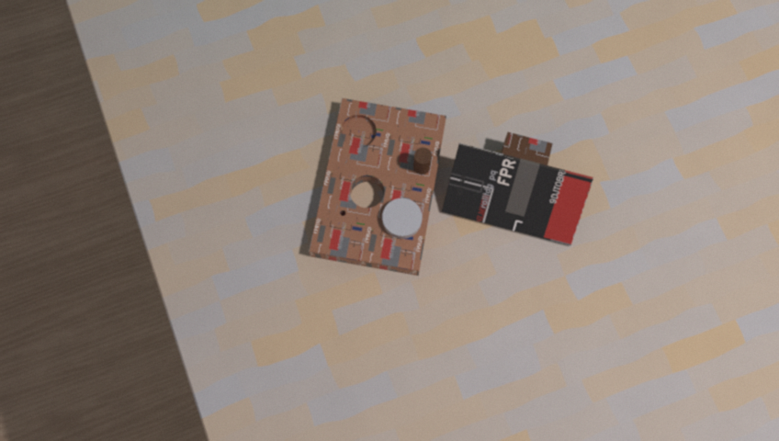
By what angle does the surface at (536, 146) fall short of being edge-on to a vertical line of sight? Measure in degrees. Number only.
90
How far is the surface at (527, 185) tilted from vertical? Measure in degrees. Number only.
44
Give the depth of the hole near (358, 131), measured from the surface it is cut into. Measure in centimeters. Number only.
0.8
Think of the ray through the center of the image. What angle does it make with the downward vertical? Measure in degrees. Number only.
18
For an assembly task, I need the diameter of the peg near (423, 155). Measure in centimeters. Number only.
1.9
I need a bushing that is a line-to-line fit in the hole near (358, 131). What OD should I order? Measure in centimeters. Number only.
4.1
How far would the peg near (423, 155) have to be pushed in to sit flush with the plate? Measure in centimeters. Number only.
3.4
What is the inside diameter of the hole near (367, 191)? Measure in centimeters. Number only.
3.9
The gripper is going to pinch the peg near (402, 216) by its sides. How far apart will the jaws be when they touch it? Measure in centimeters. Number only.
4.3
